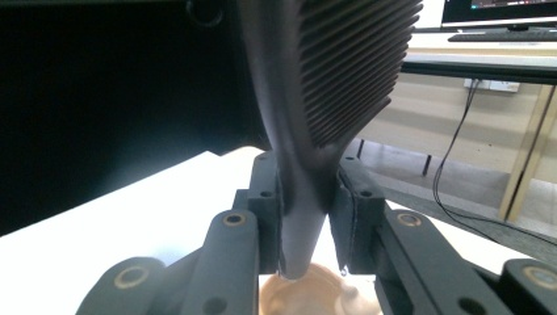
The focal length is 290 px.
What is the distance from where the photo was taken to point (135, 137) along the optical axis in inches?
46.83

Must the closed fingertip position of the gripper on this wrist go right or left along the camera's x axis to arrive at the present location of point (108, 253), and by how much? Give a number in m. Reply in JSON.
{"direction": "left", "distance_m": 0.223}

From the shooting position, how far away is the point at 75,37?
100.3 cm

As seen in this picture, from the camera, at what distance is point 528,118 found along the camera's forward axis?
105.9 centimetres

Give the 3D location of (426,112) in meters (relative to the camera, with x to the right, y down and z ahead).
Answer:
(0.678, -0.205, 1.300)

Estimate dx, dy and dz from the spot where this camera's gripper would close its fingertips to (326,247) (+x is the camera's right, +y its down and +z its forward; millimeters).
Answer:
(48, 100, 223)

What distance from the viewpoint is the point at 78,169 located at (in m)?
1.051

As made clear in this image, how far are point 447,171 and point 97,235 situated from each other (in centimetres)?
174.1

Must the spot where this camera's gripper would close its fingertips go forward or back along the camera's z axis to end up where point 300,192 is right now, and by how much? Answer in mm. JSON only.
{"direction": "back", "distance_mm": 30}

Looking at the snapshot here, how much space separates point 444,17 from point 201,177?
154.0cm

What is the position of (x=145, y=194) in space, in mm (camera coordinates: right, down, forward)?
(-222, 64, 476)

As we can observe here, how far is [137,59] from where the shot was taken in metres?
1.165

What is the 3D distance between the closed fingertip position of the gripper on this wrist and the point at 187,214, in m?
0.346

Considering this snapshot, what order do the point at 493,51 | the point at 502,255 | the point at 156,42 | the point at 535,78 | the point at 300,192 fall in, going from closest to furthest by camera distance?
the point at 300,192
the point at 502,255
the point at 535,78
the point at 493,51
the point at 156,42

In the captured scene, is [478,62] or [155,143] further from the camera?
[155,143]

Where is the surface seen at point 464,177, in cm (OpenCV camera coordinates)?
(102.1, 11.5, 155.3)

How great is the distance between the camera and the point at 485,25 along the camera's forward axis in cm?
133.9

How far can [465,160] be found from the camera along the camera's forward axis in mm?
1269

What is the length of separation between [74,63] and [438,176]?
1.793m

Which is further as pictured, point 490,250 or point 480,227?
point 480,227

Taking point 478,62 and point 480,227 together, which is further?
point 480,227

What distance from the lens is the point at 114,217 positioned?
42.9cm

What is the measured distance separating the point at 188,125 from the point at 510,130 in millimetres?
1370

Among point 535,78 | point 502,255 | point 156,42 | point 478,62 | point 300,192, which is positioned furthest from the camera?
point 156,42

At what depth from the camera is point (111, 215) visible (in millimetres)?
433

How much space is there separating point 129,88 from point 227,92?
1.676 feet

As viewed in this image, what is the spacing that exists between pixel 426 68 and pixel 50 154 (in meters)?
1.296
